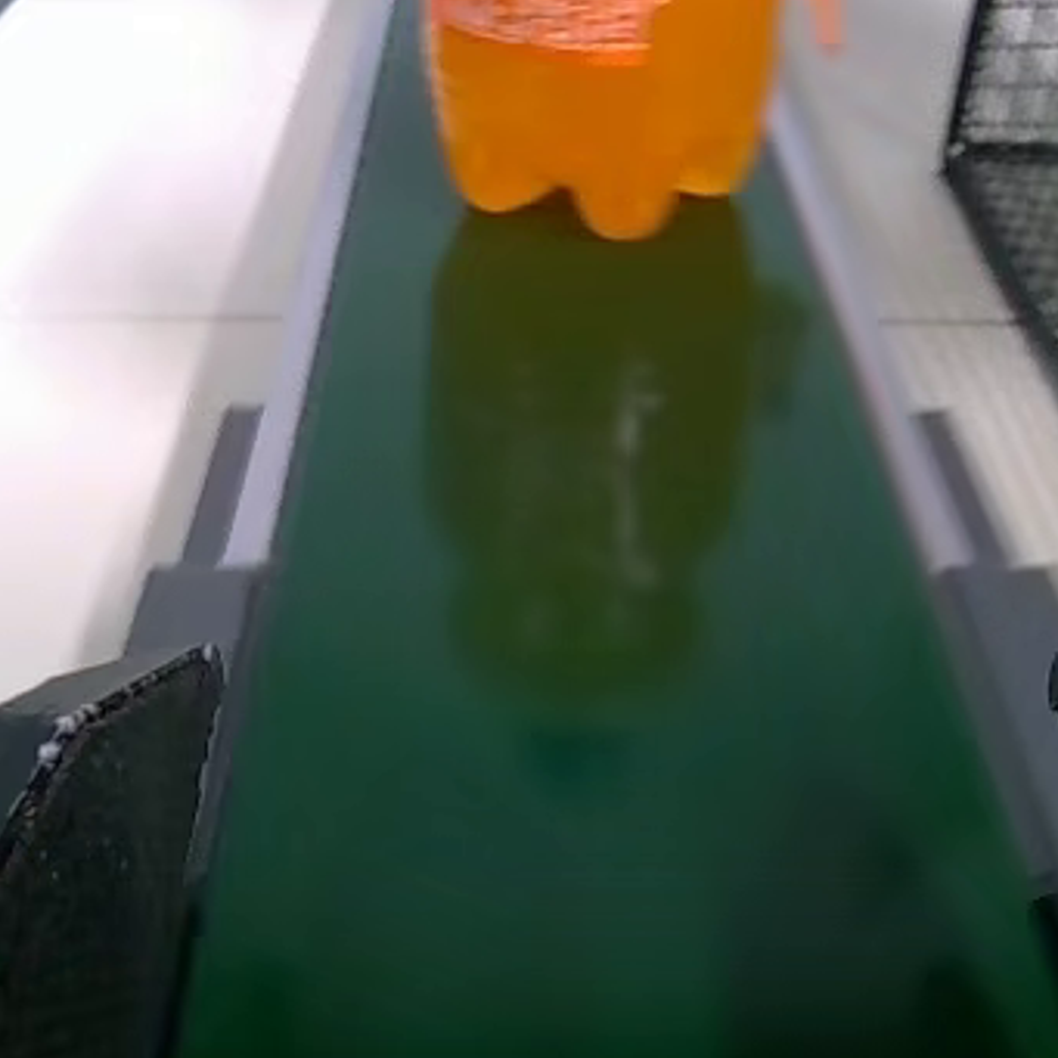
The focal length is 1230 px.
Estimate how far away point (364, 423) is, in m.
0.182
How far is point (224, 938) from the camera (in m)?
0.111
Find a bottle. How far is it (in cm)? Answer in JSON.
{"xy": [609, 29], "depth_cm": 19.5}
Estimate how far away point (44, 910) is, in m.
0.068
